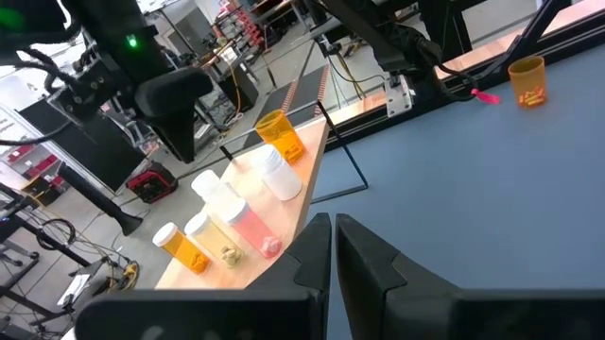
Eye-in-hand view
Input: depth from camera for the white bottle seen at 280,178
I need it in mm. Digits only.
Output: 338
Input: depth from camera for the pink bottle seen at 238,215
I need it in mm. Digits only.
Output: 265
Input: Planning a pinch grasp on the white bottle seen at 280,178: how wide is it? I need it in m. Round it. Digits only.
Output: 0.03
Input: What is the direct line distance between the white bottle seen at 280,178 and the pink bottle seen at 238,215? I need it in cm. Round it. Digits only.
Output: 8
